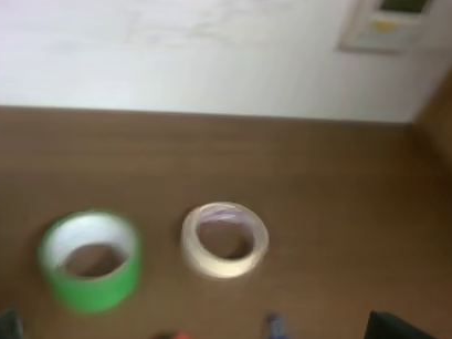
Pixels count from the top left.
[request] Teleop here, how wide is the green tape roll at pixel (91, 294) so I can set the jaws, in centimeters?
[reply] Something like 9.1 cm.
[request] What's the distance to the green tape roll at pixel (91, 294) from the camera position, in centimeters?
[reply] 32.9 cm, roughly.
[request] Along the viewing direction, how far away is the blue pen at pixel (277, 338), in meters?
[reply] 0.357 m.
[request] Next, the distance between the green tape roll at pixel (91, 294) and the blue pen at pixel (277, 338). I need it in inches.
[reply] Close to 7.4 in.
